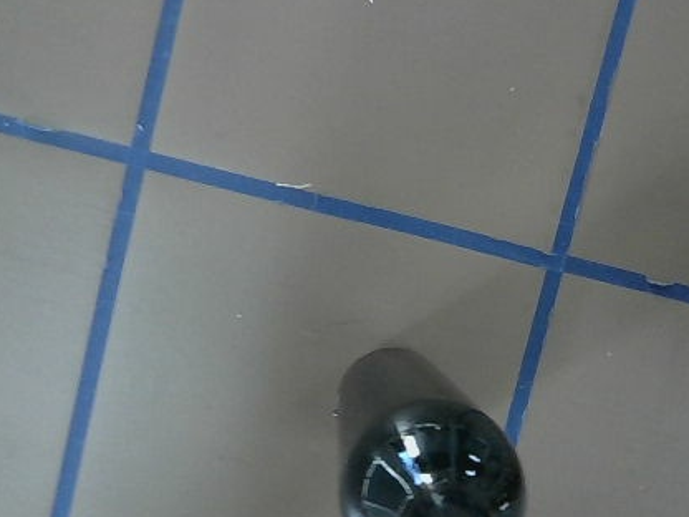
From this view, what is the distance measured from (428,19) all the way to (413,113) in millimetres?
52

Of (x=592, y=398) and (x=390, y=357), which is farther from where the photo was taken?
(x=592, y=398)

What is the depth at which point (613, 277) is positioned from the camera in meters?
0.439

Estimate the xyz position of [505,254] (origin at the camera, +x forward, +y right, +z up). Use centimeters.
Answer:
(43.6, 9.2, 0.2)

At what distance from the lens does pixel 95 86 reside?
42.1cm

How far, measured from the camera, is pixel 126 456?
431 millimetres

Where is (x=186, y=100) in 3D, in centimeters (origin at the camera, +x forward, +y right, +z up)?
(42.3, -8.6, 8.6)

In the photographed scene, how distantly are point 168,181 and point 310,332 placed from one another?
11.4cm

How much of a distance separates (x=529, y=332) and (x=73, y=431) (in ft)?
0.866

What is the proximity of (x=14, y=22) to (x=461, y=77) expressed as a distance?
0.241 m

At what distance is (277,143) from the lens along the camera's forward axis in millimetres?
427

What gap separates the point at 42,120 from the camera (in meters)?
0.420

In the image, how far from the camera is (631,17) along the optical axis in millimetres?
433

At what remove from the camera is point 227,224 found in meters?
0.428

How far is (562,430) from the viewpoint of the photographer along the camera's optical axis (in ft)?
1.451

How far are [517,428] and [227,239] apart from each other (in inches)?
7.84

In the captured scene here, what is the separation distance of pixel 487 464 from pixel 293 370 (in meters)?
0.178

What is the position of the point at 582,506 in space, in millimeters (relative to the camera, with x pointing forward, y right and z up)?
(445, 141, -147)

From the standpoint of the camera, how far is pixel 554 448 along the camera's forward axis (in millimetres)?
443
